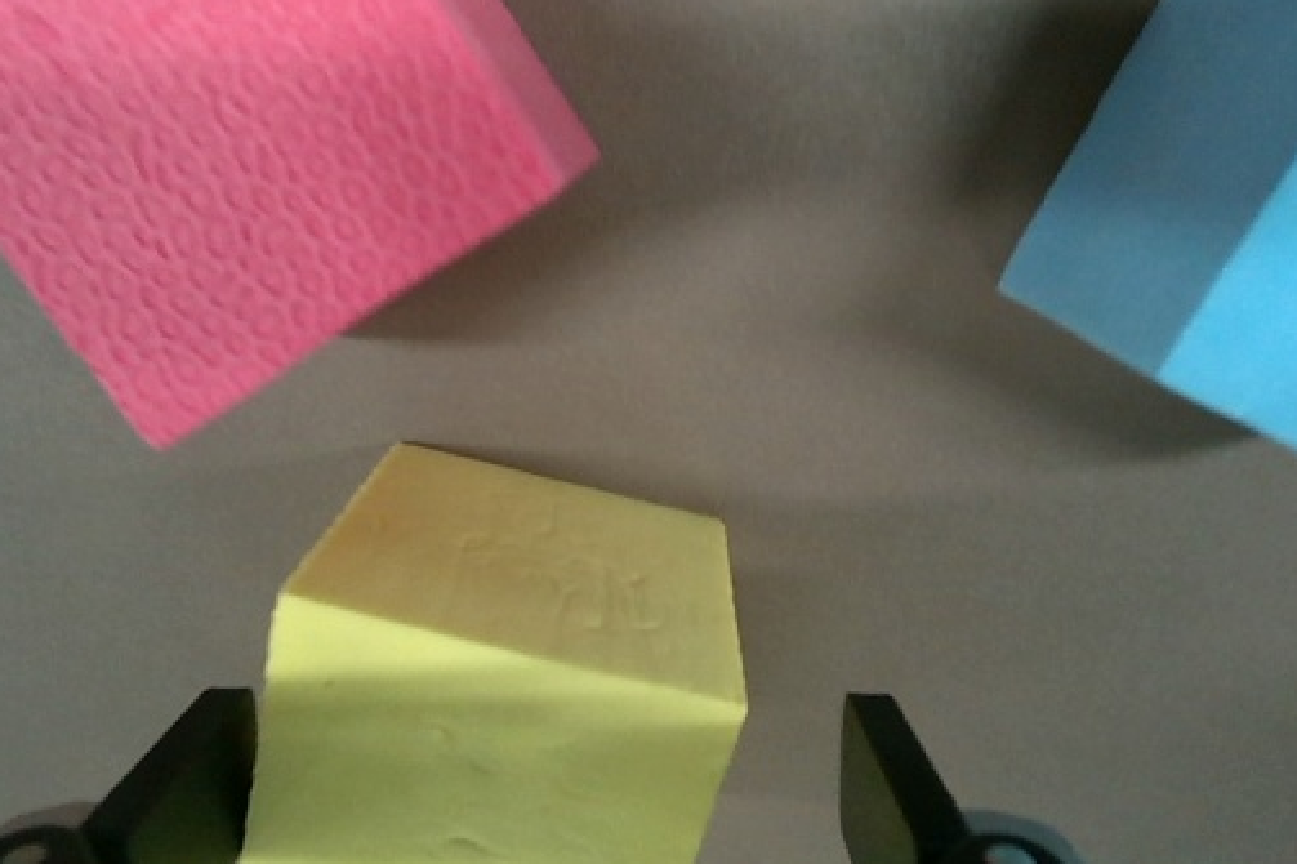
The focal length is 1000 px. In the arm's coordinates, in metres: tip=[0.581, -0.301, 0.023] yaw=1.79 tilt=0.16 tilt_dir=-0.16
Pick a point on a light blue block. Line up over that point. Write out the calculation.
Light blue block: at (1231, 230)
Spot straight below the gripper: (548, 749)
Offset right in the picture: about 0.084 m
Offset up in the picture: about 0.087 m
Picture right, in the arm's axes = (cos(yaw), sin(yaw)) = (cos(1.79), sin(1.79)) = (-0.217, 0.976)
Picture up, in the arm's axes = (-sin(yaw), cos(yaw)) = (-0.976, -0.217)
Move = offset right * picture right + offset up * picture up = 0.084 * (-0.217, 0.976) + 0.087 * (-0.976, -0.217) = (-0.103, 0.063) m
New position = tip + move = (0.581, -0.301) + (-0.103, 0.063) = (0.478, -0.238) m
Distance to move = sqrt((-0.103)^2 + 0.063^2) = 0.121 m
Lined up already (within 0.02 m)? 0.121 >= 0.02, so no
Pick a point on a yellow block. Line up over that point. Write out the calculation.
Yellow block: at (504, 710)
Spot straight below the gripper: (548, 749)
Offset right in the picture: about 0.000 m
Offset up in the picture: about 0.027 m
Picture right, in the arm's axes = (cos(yaw), sin(yaw)) = (cos(1.79), sin(1.79)) = (-0.217, 0.976)
Picture up, in the arm's axes = (-sin(yaw), cos(yaw)) = (-0.976, -0.217)
Move = offset right * picture right + offset up * picture up = 0.000 * (-0.217, 0.976) + 0.027 * (-0.976, -0.217) = (-0.026, -0.006) m
New position = tip + move = (0.581, -0.301) + (-0.026, -0.006) = (0.555, -0.307) m
Distance to move = sqrt((-0.026)^2 + (-0.006)^2) = 0.027 m
Lined up already (within 0.02 m)? 0.027 >= 0.02, so no
